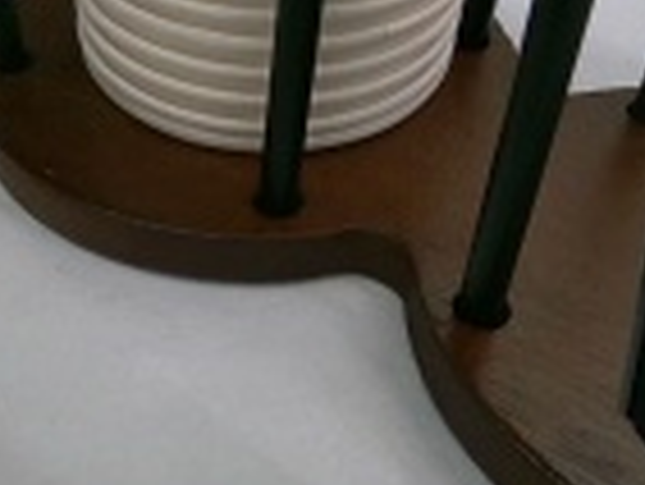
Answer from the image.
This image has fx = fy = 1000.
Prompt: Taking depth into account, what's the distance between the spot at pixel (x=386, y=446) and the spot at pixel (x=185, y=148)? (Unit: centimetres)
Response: 6.4 centimeters

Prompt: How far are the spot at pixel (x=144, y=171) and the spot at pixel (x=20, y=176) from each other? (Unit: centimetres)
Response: 2.2 centimeters

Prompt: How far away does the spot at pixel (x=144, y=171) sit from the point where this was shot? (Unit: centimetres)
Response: 17.0 centimeters

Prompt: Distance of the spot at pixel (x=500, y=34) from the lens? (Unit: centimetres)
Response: 21.1 centimeters

